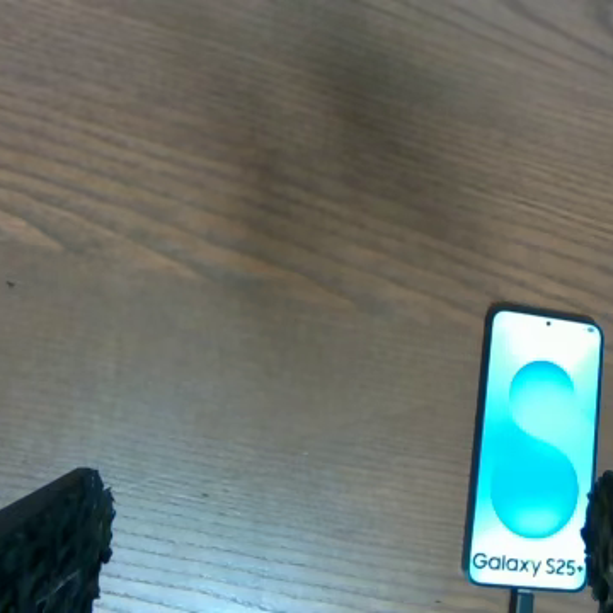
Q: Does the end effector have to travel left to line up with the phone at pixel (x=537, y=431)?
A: nope
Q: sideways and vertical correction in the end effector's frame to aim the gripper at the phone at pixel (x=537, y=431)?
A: Go 0.108 meters to the right and 0.135 meters down.
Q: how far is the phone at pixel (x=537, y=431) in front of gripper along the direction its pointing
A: Roughly 0.187 meters ahead of the tips.
